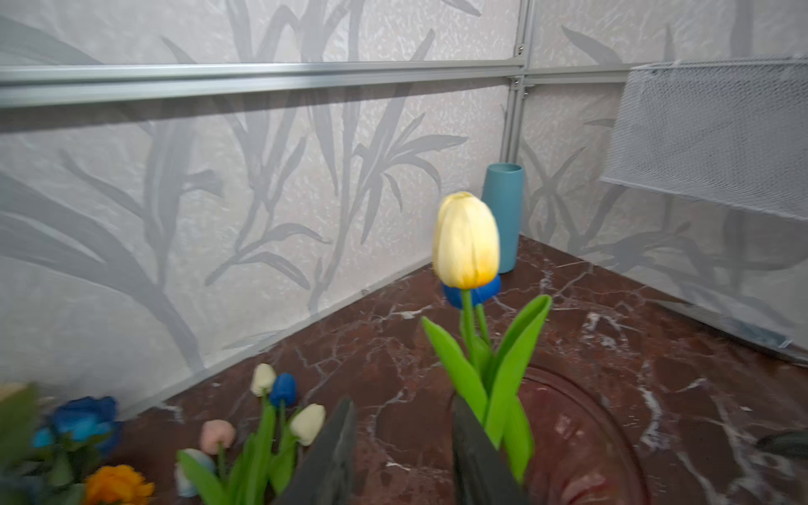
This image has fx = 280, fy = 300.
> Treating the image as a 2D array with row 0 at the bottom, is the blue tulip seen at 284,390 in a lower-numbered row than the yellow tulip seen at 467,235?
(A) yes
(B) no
(A)
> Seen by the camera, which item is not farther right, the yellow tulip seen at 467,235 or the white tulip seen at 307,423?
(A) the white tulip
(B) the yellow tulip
(A)
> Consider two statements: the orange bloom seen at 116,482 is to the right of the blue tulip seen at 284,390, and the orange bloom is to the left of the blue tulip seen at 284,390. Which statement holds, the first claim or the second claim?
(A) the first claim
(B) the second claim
(B)
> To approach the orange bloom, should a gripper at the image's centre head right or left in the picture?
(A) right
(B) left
(B)
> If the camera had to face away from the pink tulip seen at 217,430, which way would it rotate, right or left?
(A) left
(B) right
(B)
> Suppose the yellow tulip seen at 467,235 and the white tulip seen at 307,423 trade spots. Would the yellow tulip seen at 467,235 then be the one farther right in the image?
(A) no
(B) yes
(A)
